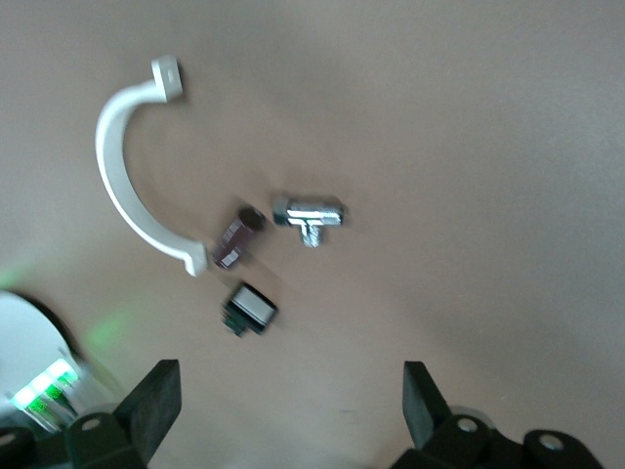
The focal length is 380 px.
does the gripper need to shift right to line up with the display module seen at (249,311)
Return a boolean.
False
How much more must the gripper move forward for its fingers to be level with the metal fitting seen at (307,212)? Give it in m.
Around 0.158 m.
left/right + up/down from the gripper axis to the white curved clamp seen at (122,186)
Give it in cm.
18.3 cm left and 9.6 cm up.
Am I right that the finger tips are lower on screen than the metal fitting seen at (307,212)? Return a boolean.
True.
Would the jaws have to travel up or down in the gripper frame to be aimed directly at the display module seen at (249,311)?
Down.
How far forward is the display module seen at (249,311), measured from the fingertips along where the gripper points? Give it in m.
Around 0.216 m.
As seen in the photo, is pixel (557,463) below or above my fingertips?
Below.
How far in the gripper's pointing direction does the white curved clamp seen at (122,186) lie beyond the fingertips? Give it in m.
Around 0.221 m.
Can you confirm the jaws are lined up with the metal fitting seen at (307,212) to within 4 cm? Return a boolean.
False
